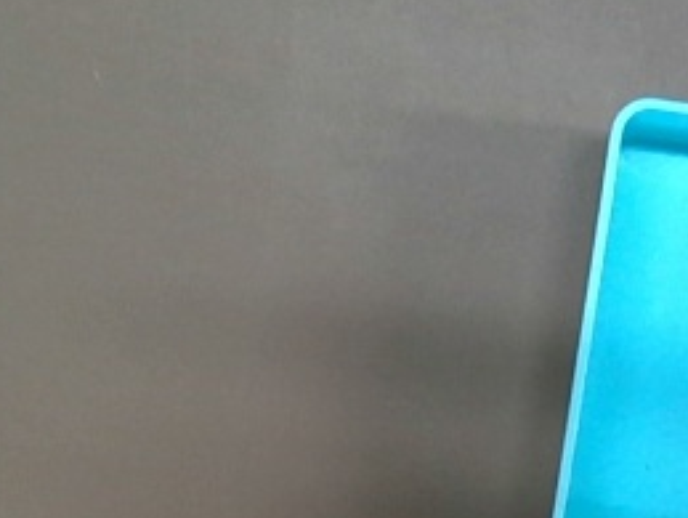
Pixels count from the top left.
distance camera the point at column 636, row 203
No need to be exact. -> 501 mm.
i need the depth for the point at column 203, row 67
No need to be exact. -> 530 mm.
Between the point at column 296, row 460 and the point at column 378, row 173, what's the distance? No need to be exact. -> 154 mm.
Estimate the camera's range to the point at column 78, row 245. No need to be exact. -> 548 mm.
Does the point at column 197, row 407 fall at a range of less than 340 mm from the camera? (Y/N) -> N.
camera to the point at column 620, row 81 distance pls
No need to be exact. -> 497 mm.
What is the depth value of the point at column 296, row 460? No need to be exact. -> 538 mm.
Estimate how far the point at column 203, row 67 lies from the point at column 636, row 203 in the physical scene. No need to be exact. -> 221 mm.
